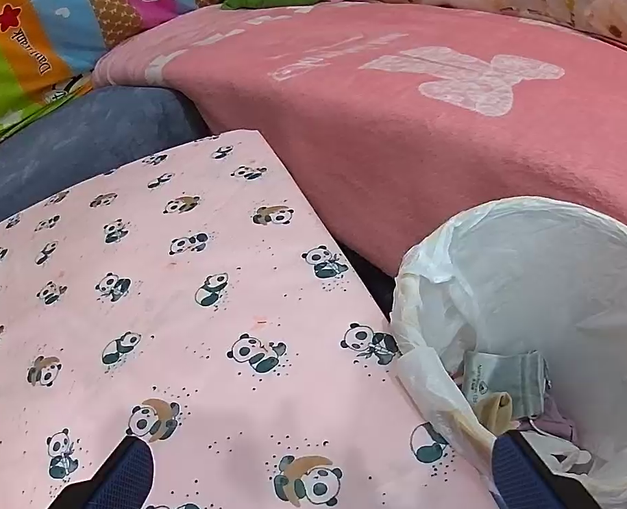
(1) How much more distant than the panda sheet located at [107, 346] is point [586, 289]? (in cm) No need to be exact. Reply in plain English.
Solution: The distance from the camera to point [586, 289] exceeds that to the panda sheet located at [107, 346] by 6 cm.
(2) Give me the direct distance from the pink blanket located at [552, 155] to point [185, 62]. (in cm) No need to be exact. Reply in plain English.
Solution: distance from the pink blanket located at [552, 155] to point [185, 62] is roughly 65 cm
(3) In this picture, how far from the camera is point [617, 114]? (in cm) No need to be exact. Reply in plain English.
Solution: Point [617, 114] is at a depth of 40 cm.
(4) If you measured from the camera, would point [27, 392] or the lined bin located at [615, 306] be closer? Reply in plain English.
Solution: Checking point [27, 392] against the lined bin located at [615, 306], the one with less depth is point [27, 392].
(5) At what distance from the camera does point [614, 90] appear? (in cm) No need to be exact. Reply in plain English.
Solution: The distance between the camera and point [614, 90] comes out to 45 cm.
